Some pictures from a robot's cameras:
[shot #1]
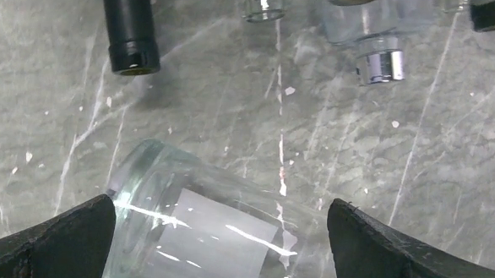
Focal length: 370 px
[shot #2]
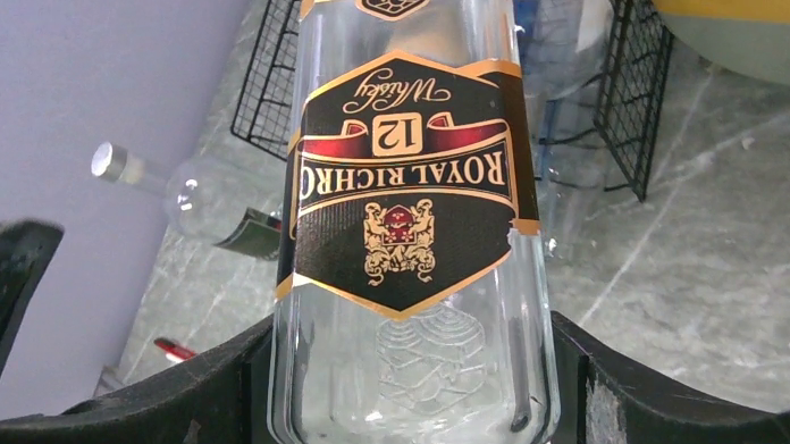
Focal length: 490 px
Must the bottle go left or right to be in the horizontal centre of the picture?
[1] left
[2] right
2
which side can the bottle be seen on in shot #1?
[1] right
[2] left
1
